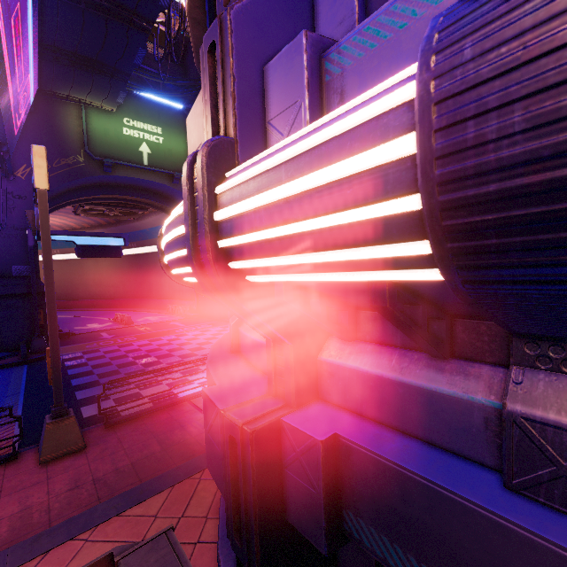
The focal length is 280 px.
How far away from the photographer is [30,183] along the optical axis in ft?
59.9

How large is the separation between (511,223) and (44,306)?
24.0 m

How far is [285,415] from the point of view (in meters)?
2.07

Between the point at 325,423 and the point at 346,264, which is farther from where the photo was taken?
the point at 325,423

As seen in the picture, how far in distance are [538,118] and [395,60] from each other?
1143 mm

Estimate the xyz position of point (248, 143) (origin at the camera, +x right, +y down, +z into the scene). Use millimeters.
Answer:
(-229, -914, 1856)

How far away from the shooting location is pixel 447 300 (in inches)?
53.3

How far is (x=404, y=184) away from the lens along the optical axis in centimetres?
85

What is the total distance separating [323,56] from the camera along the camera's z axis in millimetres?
1714

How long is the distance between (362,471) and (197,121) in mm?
2737

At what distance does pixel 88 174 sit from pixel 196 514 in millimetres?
23089

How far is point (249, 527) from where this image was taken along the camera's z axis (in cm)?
195

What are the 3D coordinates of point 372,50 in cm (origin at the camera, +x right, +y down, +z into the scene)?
(46, -121, 148)

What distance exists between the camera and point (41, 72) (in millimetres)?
15484

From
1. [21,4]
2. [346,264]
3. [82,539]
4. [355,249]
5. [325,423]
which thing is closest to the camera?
[355,249]

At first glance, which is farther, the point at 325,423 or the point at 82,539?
the point at 82,539

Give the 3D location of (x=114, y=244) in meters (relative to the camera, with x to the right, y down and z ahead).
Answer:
(-11.65, -2.66, 19.56)

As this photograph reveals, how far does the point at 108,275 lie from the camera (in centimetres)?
4203

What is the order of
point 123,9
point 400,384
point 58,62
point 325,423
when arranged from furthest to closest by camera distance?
point 58,62
point 123,9
point 325,423
point 400,384

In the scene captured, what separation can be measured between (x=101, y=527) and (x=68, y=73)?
2128cm

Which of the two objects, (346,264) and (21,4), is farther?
(21,4)

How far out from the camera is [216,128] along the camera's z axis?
2.00m

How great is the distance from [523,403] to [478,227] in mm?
1090
